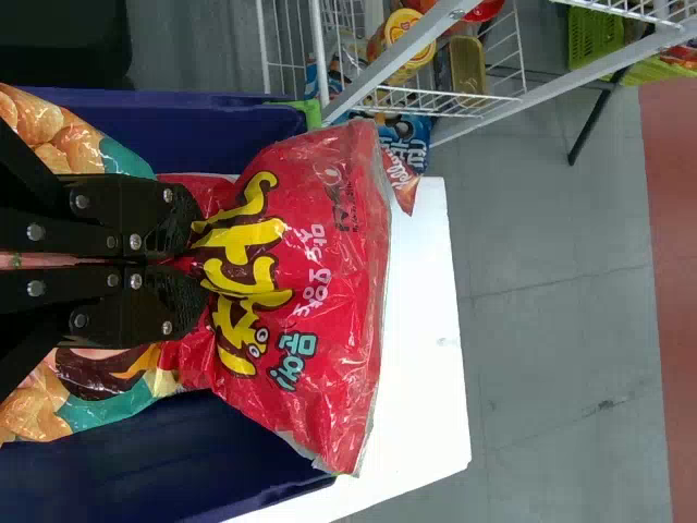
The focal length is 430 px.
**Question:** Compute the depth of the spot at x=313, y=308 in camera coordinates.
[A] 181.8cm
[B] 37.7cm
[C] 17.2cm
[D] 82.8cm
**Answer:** [C]

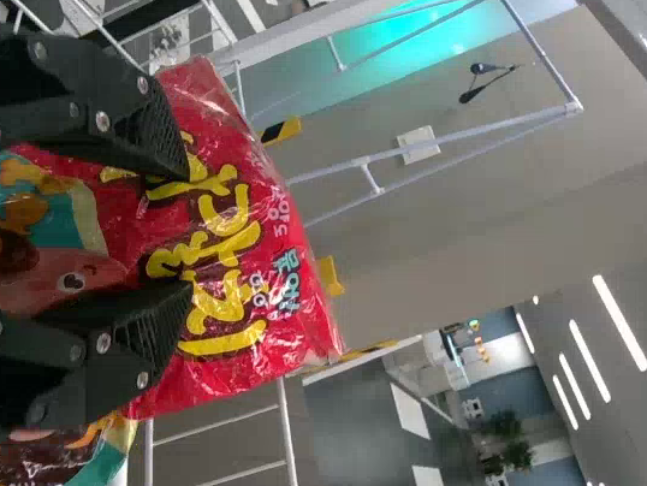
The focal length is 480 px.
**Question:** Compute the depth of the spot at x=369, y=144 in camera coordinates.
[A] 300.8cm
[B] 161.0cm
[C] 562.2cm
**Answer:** [B]

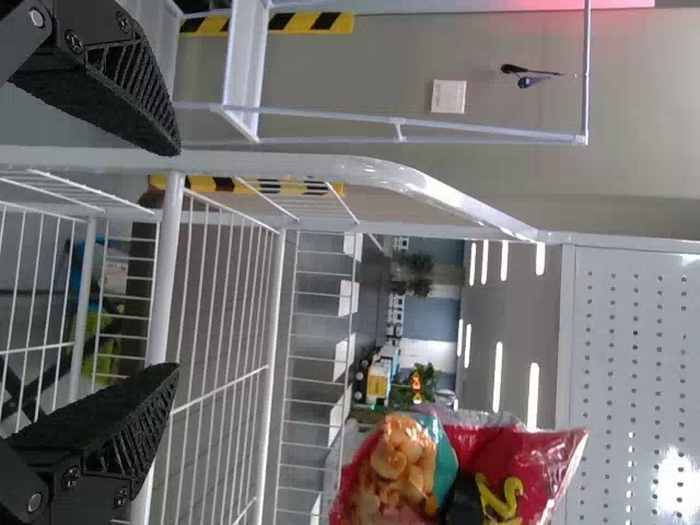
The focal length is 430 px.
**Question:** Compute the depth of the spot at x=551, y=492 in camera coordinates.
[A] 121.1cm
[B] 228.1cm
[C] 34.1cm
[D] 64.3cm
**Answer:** [C]

